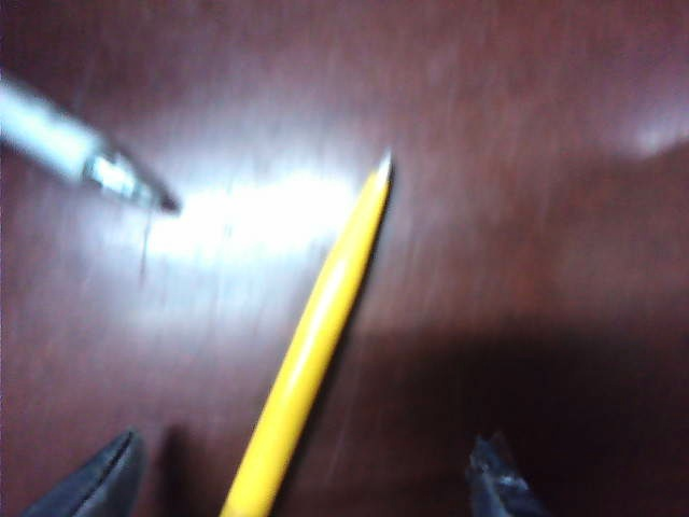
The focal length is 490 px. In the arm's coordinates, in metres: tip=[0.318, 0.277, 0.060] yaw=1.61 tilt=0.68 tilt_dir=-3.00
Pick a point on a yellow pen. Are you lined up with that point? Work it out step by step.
Yellow pen: at (312, 345)
Where the gripper would land if it went straight down: (315, 432)
Gap right in the image ~ 0.000 m
Gap up in the image ~ 0.020 m
Image right, in the arm's axes = (cos(yaw), sin(yaw)) = (cos(1.61), sin(1.61)) = (-0.039, 0.999)
Image up, in the arm's axes = (-sin(yaw), cos(yaw)) = (-0.999, -0.039)
Move = gap right * image right + gap up * image up = 0.000 * (-0.039, 0.999) + 0.020 * (-0.999, -0.039) = (-0.020, -0.001) m
Target = tip + move = (0.318, 0.277) + (-0.020, -0.001) = (0.298, 0.276) m
Distance to move = sqrt((-0.020)**2 + (-0.001)**2) = 0.02002 m
Lined up (within 0.02 m)? 0.02002 >= 0.02, so no
